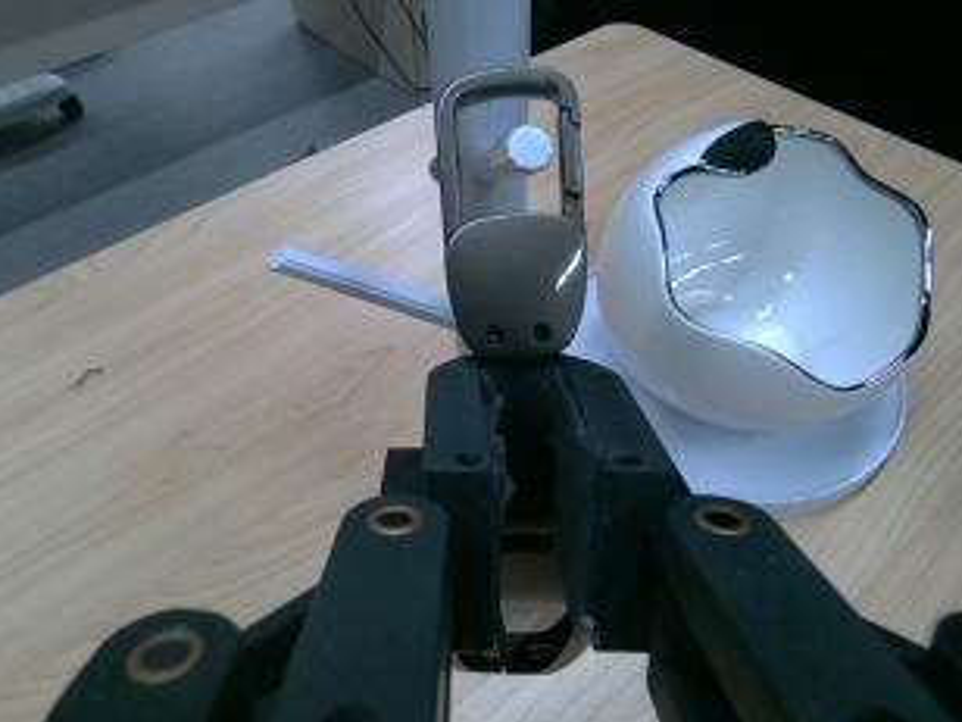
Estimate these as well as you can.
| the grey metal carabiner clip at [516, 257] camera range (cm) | 11.0 |
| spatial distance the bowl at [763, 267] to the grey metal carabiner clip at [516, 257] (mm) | 264 |
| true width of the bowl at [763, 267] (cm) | 12.2 |
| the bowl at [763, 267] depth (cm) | 33.0 |
